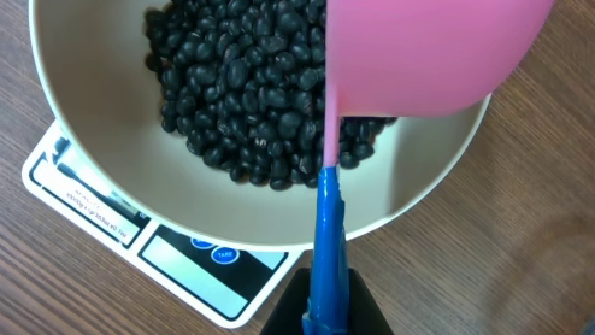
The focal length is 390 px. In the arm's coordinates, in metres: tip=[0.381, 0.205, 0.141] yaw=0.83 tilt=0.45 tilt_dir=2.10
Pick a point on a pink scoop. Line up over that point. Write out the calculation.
Pink scoop: at (441, 17)
Going straight down, the gripper lands at: (309, 238)
Error right in the picture ≈ 0.018 m
Error up in the picture ≈ 0.059 m
Picture right, in the arm's axes = (cos(yaw), sin(yaw)) = (cos(0.83), sin(0.83)) = (0.675, 0.738)
Picture up, in the arm's axes = (-sin(yaw), cos(yaw)) = (-0.738, 0.675)
Move = error right · picture right + error up · picture up = 0.018 · (0.675, 0.738) + 0.059 · (-0.738, 0.675) = (-0.031, 0.053) m
New position = tip + move = (0.381, 0.205) + (-0.031, 0.053) = (0.350, 0.258) m
Distance to move = √((-0.031)² + 0.053²) = 0.061 m
Already lined up (within 0.02 m)? 0.061 ≥ 0.02, so no
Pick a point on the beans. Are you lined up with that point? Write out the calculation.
Beans: at (236, 60)
Going straight down, the gripper lands at: (309, 238)
Error right in the picture ≈ -0.031 m
Error up in the picture ≈ 0.072 m
Picture right, in the arm's axes = (cos(yaw), sin(yaw)) = (cos(0.83), sin(0.83)) = (0.675, 0.738)
Picture up, in the arm's axes = (-sin(yaw), cos(yaw)) = (-0.738, 0.675)
Move = error right · picture right + error up · picture up = -0.031 · (0.675, 0.738) + 0.072 · (-0.738, 0.675) = (-0.074, 0.026) m
New position = tip + move = (0.381, 0.205) + (-0.074, 0.026) = (0.307, 0.231) m
Distance to move = √((-0.074)² + 0.026²) = 0.078 m
Lined up (within 0.02 m)? 0.078 ≥ 0.02, so no
